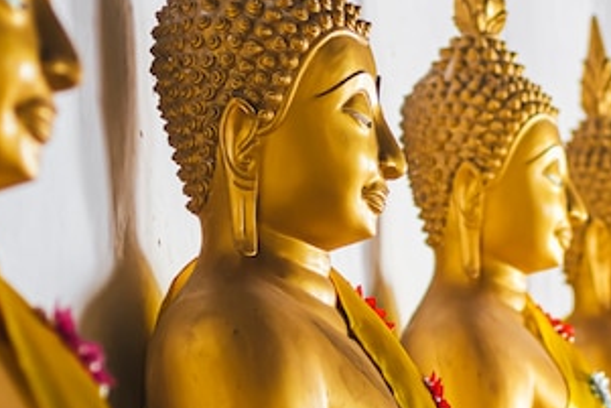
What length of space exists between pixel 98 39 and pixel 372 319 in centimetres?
40

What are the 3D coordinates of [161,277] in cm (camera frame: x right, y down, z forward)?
(-15, 8, 228)

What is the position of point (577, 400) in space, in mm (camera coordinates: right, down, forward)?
(357, 259, 2755)

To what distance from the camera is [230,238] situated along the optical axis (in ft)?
6.62

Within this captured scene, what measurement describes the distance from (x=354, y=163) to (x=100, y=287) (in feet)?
0.95

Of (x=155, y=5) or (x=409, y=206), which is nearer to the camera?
(x=155, y=5)

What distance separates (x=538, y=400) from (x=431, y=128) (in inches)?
15.7

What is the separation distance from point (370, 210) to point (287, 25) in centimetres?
21

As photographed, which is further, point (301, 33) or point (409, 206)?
point (409, 206)

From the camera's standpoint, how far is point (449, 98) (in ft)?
9.10

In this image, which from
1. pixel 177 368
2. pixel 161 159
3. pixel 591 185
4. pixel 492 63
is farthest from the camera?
pixel 591 185

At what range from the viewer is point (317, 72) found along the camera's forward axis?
2009 mm

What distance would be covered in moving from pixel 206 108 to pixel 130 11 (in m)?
0.26

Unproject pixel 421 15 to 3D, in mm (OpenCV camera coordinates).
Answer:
(183, -299, 3322)

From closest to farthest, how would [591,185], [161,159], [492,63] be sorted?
[161,159] → [492,63] → [591,185]

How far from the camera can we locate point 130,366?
2.12m

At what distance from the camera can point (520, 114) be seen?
8.97ft

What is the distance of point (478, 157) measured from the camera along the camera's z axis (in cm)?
273

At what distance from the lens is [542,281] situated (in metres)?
3.94

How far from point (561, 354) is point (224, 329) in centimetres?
103

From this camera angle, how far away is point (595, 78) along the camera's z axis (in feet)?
11.6

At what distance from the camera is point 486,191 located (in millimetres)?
2738

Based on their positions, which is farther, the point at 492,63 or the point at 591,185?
the point at 591,185
